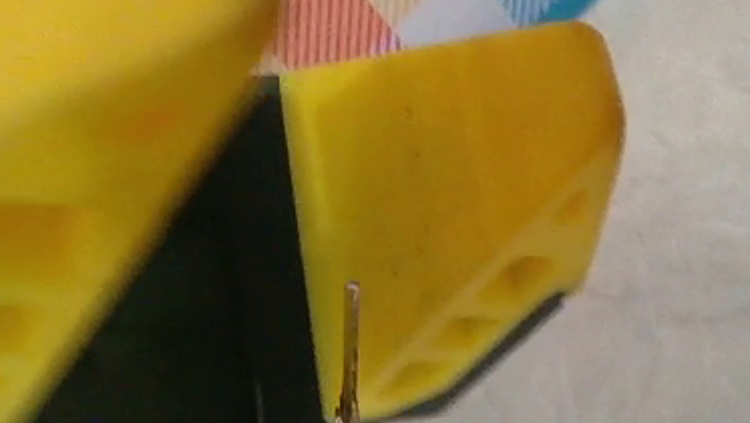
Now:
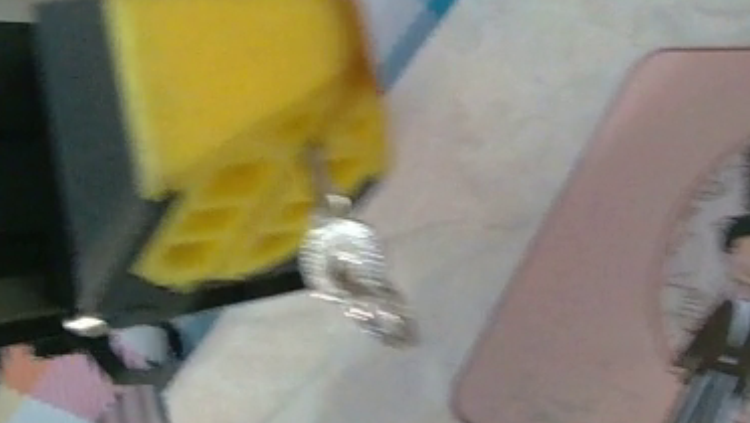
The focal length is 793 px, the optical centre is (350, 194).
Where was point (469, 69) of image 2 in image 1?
hidden
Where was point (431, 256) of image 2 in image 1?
hidden
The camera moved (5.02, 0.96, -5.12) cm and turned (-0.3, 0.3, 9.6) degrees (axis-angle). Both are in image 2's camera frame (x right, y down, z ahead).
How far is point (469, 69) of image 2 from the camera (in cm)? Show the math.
Same point in image 1: hidden, so can't triangulate
Depth by eye ≈ 60.3 cm
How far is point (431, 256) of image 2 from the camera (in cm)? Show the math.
Same point in image 1: hidden, so can't triangulate
Depth by eye ≈ 51.7 cm
